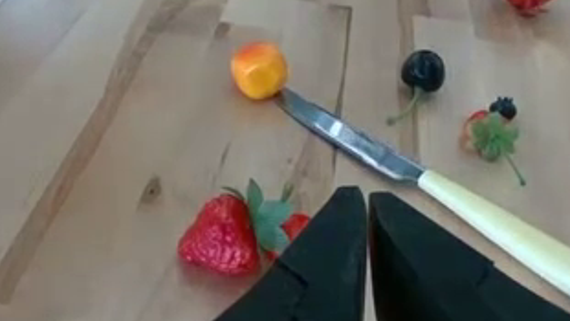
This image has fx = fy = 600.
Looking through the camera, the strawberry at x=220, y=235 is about 0.239 metres away.
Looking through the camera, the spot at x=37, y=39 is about 0.365 metres away.
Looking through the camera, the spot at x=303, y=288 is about 0.070 metres away.
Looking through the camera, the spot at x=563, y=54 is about 0.393 metres away.
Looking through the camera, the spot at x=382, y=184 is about 0.295 metres away.
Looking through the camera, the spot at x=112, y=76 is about 0.344 metres away.
